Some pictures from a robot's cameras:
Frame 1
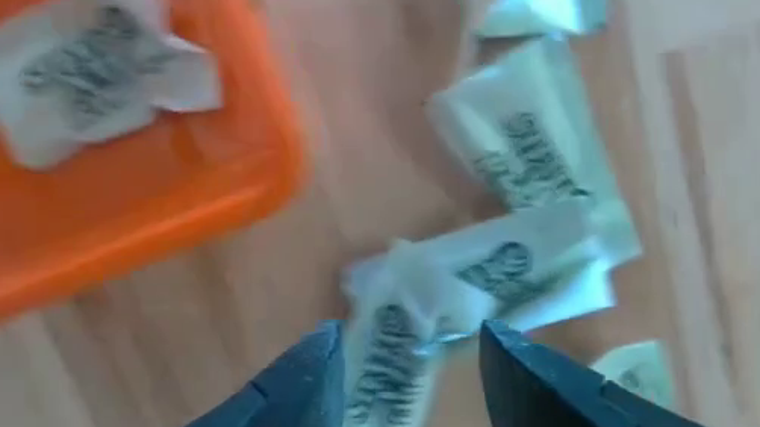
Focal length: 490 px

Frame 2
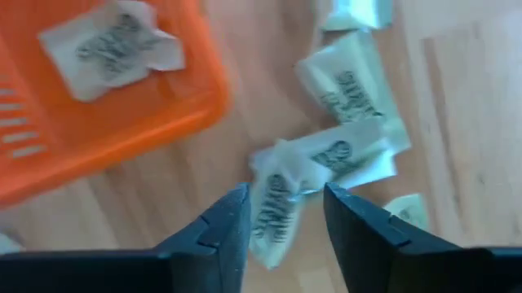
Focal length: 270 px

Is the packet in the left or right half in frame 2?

Left

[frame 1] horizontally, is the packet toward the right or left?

Left

